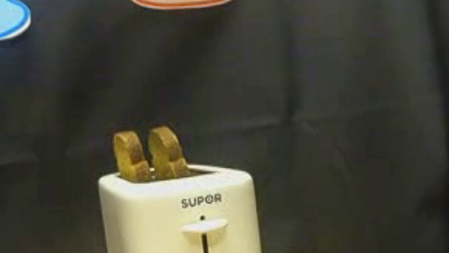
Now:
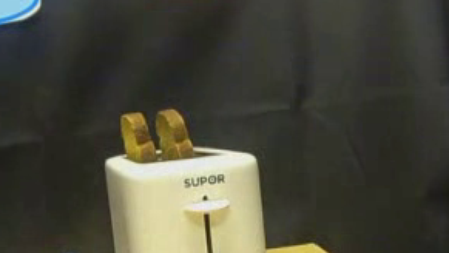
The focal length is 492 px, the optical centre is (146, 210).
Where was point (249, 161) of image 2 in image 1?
[244, 179]
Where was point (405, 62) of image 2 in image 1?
[394, 73]
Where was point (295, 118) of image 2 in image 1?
[286, 131]
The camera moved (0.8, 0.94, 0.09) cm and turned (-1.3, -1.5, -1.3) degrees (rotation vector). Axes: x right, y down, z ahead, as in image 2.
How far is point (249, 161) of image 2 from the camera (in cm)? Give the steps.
In image 1: (244, 179)
Lens distortion: too large to triangulate
Depth by eye ≈ 43.4 cm
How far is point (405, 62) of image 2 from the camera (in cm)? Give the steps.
In image 1: (394, 73)
Lens distortion: too large to triangulate
Depth by eye ≈ 57.3 cm
